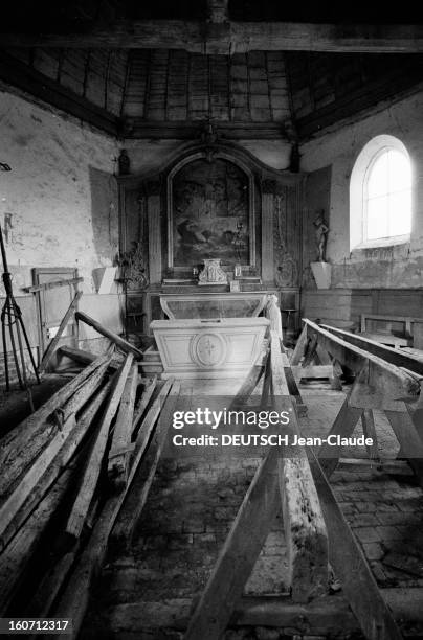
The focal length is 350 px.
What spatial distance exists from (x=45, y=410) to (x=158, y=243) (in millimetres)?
6950

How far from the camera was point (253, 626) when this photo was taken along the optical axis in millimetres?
1667

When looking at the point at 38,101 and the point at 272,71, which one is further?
the point at 272,71

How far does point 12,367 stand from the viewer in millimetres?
6047

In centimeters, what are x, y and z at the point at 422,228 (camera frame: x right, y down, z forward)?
(401, -174, 671)

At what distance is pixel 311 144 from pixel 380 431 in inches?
314

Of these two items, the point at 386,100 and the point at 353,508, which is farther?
the point at 386,100

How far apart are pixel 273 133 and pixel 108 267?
5663mm

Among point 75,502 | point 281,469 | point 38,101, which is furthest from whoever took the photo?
point 38,101

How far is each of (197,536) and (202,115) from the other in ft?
32.7

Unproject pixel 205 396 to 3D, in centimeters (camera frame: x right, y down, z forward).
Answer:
(-8, 103, 470)

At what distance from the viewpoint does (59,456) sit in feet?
8.45

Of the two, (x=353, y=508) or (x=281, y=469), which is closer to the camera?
(x=281, y=469)

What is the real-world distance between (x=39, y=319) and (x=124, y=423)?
14.9ft

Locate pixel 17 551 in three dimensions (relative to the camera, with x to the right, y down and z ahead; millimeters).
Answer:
(-973, 1161, 1768)

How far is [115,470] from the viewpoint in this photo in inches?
97.4

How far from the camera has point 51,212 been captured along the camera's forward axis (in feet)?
24.6

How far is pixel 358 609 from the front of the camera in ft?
3.96

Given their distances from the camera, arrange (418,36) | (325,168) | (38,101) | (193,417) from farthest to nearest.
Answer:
(325,168)
(38,101)
(418,36)
(193,417)

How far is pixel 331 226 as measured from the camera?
8.80m

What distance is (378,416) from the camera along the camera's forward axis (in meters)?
4.27

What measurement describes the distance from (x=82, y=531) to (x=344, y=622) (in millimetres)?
1426

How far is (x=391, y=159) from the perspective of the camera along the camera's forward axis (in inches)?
301
